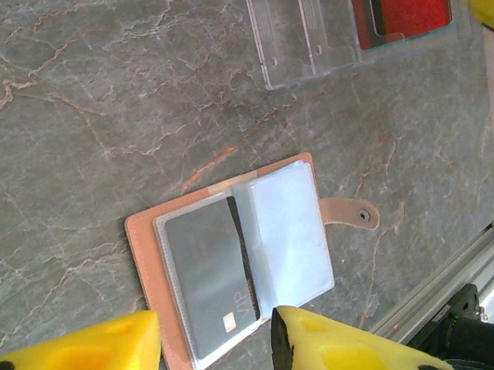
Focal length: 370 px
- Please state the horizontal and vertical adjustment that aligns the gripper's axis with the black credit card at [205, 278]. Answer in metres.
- left: 0.01m, then down: 0.07m
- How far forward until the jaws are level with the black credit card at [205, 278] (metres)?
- about 0.10m
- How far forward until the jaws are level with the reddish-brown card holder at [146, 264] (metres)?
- about 0.09m
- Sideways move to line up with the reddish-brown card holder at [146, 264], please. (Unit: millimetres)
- left: 38mm
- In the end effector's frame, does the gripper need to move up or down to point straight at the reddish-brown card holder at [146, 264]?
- down
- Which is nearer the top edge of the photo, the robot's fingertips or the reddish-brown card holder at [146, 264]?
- the reddish-brown card holder at [146, 264]
